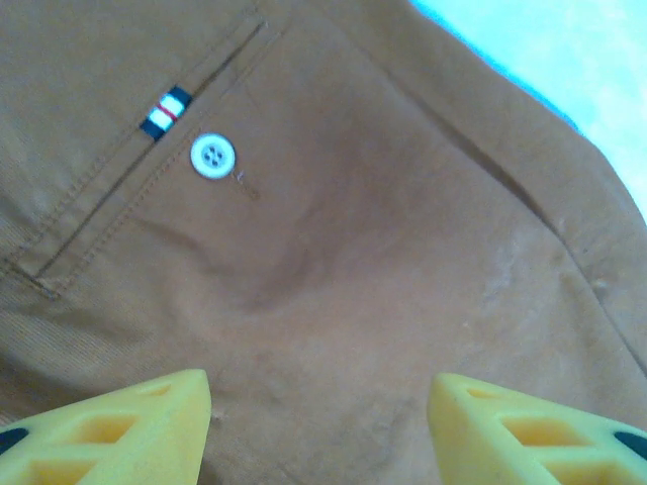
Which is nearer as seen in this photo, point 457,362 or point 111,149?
point 111,149

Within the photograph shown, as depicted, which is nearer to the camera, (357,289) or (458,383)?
(458,383)

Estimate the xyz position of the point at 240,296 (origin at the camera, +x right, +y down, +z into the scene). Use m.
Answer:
(-0.029, 0.019, 0.150)

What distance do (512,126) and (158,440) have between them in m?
0.213

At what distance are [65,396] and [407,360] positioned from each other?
0.130 metres

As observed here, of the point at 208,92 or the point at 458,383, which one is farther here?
the point at 208,92

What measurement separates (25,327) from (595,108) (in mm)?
285

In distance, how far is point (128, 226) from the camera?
0.133m

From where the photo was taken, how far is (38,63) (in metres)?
0.129

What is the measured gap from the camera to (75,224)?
0.126 m

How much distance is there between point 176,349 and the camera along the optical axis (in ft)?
0.455

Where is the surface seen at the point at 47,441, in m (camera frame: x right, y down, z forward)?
(-0.042, 0.031, 0.062)

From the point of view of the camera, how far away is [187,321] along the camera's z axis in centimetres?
14.0

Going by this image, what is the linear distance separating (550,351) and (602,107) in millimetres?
139

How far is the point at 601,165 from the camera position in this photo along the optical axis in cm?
21.7

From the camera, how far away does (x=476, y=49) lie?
0.676 feet

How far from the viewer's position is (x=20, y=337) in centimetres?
12.3

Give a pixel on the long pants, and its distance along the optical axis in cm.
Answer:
[354, 253], 16.9 cm
